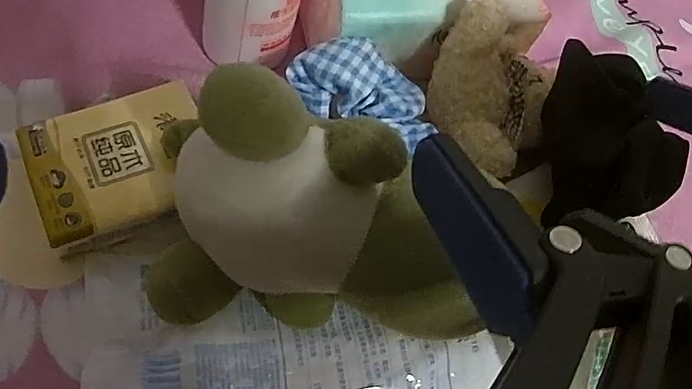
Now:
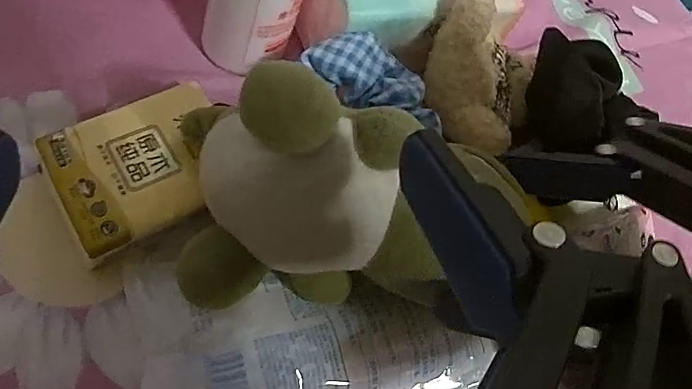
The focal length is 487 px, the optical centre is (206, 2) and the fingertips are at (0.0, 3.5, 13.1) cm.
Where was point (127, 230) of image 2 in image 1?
[90, 223]
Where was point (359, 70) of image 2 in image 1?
[354, 78]
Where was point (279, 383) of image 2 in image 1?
out of view
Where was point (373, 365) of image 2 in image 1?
out of view
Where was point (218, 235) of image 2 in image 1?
[188, 248]
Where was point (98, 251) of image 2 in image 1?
[60, 240]
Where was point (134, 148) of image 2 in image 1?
[109, 143]
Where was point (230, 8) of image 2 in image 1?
[223, 5]
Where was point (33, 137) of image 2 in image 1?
[17, 125]
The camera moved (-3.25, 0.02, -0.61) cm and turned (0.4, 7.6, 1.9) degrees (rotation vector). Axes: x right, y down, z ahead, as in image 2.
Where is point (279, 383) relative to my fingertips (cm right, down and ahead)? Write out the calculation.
In image 1: out of view, so can't triangulate
Estimated depth: about 12.0 cm
Right of the camera: about 2.4 cm
Down from the camera: about 12.4 cm
From the fingertips = (right, down, depth) - fingertips = (2.4, 12.4, 12.0) - (0.0, 3.5, 13.1) = (2.4, 8.9, -1.1) cm
Would the fingertips close on that exact spot? no
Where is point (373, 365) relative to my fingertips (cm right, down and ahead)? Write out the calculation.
In image 1: out of view, so can't triangulate
Estimated depth: about 12.4 cm
Right of the camera: about 5.7 cm
Down from the camera: about 12.4 cm
From the fingertips = (right, down, depth) - fingertips = (5.7, 12.4, 12.4) - (0.0, 3.5, 13.1) = (5.7, 8.9, -0.7) cm
Would the fingertips close on that exact spot? no
